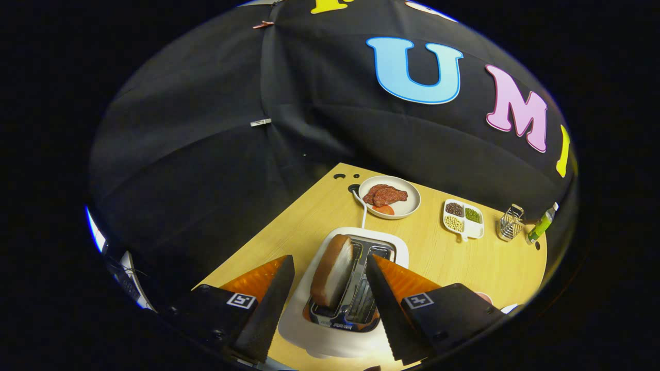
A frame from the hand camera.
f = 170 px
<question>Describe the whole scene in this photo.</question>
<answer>A gripper with two orange and black fingers reaches over a light wooden table, where a slice of bread sits in a toaster. Behind it are a round plate of food, a divided white dish with small foods in it and a small wire basket. Black fabric covers the background, with large colorful letters on it.</answer>
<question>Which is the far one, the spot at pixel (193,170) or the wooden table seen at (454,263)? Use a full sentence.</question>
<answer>Of the pair the spot at pixel (193,170) and the wooden table seen at (454,263), the one farther out is the spot at pixel (193,170).</answer>
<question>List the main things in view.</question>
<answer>Bread slice, toaster, plate of food, divided dish, wire basket, table, colorful letters, gripper fingers</answer>
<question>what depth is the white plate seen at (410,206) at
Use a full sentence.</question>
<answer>From the viewpoint of this photo, the white plate seen at (410,206) is 49.3 cm away.</answer>
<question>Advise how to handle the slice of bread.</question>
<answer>Grip it gently by its flat faces and lift it straight up so it doesn't get crushed or torn.</answer>
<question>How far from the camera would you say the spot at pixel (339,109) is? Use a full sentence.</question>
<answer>The spot at pixel (339,109) lies at roughly 59.2 cm from the camera.</answer>
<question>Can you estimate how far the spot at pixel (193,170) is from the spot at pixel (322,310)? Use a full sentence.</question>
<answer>The spot at pixel (322,310) and the spot at pixel (193,170) sit about 64.0 cm from each other.</answer>
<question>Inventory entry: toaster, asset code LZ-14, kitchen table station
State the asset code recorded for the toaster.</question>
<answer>The toaster's recorded asset code is LZ-14.</answer>
